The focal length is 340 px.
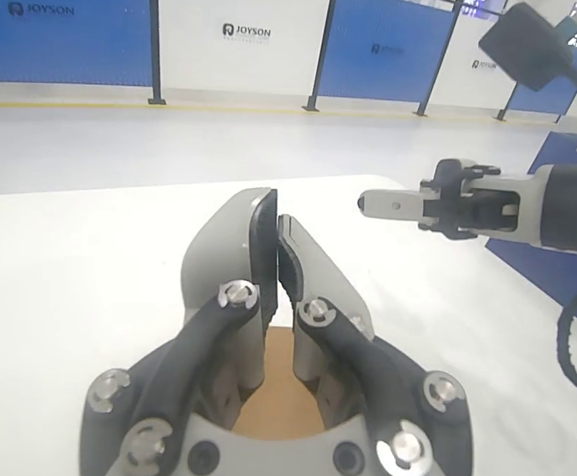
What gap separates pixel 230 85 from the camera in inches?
114.90

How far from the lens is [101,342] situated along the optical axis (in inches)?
11.81

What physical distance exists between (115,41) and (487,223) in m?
2.943

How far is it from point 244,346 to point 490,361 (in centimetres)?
36.5

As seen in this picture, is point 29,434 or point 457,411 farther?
point 29,434

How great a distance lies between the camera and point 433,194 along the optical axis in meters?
0.235

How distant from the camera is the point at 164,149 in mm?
2097

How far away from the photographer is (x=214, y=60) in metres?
2.738

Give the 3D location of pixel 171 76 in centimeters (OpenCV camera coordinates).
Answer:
(-95.1, -132.1, 269.4)

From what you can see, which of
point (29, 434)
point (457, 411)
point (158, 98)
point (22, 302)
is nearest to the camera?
point (457, 411)

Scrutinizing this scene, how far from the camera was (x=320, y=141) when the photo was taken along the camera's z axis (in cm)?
267.5

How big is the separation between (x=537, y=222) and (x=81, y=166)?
206.9 cm

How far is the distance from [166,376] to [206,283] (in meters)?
0.037

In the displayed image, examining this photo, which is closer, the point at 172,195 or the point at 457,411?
the point at 457,411

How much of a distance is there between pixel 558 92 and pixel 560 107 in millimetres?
243

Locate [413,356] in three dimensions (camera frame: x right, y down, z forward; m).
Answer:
(0.126, 0.119, 0.350)

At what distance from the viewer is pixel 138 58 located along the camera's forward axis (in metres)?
2.502

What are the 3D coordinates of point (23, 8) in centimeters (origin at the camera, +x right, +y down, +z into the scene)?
(-175.8, -151.7, 204.3)

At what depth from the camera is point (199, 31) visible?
2549 millimetres

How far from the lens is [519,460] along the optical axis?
0.279 m

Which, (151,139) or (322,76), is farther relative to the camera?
(322,76)

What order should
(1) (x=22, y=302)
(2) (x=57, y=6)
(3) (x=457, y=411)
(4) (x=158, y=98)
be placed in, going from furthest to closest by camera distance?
(4) (x=158, y=98), (2) (x=57, y=6), (1) (x=22, y=302), (3) (x=457, y=411)

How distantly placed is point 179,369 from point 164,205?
0.452 m
